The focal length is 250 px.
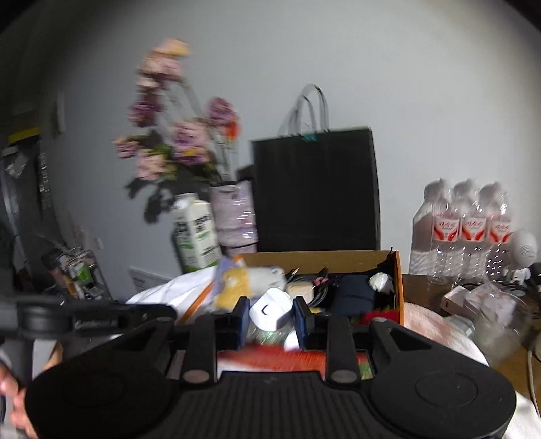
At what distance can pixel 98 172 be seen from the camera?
1.049 m

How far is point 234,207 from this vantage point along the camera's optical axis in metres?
0.557

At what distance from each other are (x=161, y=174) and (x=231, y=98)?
26.1cm

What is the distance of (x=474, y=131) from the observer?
0.338 metres

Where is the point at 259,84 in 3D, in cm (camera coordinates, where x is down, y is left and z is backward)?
(-37.7, 3.1, -51.6)

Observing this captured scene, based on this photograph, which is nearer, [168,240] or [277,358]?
[277,358]

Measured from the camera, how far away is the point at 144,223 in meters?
0.987

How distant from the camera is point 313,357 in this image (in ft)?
0.888

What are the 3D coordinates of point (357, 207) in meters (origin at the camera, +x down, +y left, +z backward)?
(-0.062, -0.152, -0.425)

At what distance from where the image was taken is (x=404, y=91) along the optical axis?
0.380m

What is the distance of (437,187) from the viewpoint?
42.5 cm

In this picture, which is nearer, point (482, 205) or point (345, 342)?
point (345, 342)

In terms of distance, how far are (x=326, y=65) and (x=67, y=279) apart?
80.35 inches

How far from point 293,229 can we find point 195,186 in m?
0.399

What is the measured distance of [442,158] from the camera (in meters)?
0.396

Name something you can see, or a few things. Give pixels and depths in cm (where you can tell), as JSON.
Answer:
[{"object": "open orange cardboard box", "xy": [396, 287]}, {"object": "desk", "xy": [423, 287], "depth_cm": 46.4}]

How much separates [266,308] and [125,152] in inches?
24.23

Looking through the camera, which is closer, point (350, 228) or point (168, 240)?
point (350, 228)
